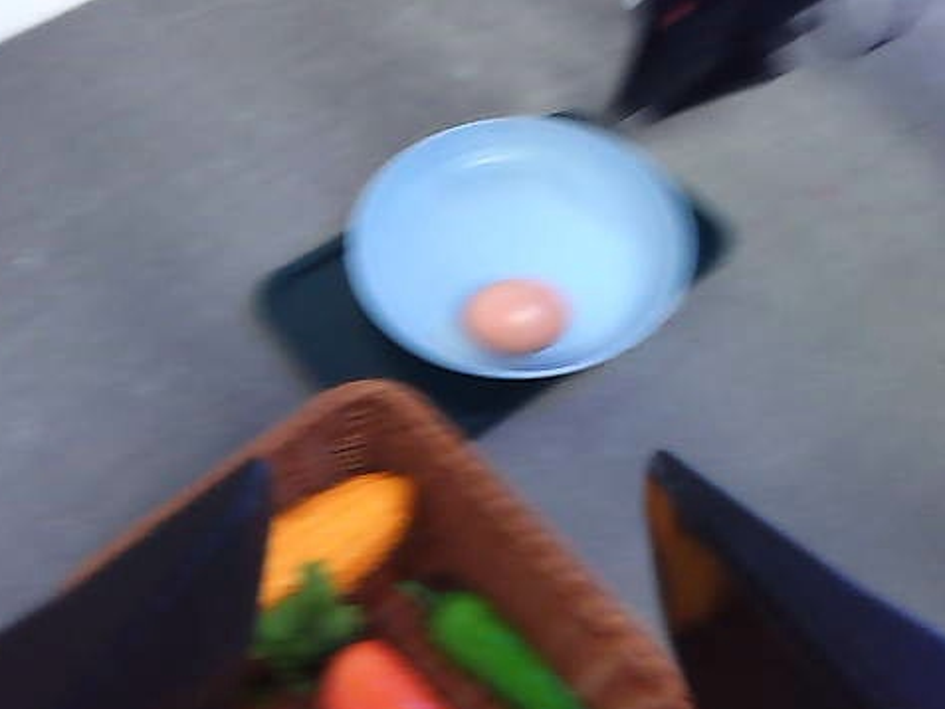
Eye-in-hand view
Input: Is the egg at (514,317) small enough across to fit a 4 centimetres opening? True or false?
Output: False.
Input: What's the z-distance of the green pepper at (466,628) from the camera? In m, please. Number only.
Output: 0.397
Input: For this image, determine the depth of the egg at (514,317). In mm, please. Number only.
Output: 525
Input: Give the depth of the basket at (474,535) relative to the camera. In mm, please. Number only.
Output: 427
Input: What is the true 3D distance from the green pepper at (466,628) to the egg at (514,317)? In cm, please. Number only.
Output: 18.3
